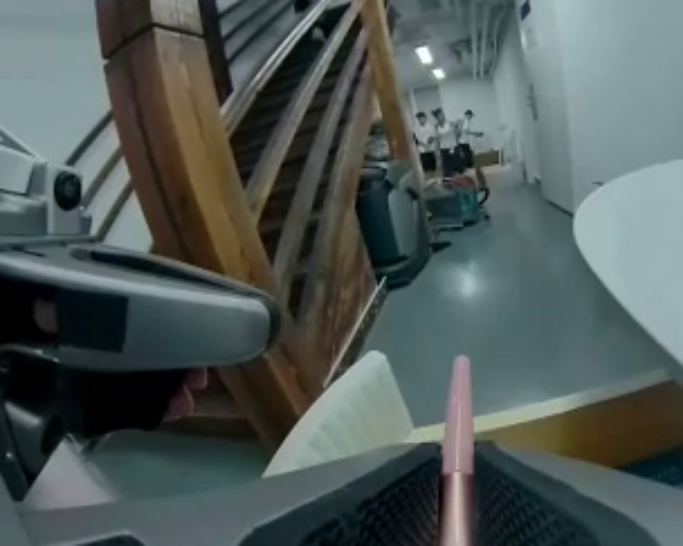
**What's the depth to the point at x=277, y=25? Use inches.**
about 149.7 inches

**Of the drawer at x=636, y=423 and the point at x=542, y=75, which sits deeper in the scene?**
the point at x=542, y=75

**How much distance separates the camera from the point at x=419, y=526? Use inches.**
about 3.4 inches

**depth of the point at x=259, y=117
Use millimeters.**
about 1204 millimeters

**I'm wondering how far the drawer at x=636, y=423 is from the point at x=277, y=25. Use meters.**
about 4.884 meters

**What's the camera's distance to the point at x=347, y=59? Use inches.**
about 71.9 inches

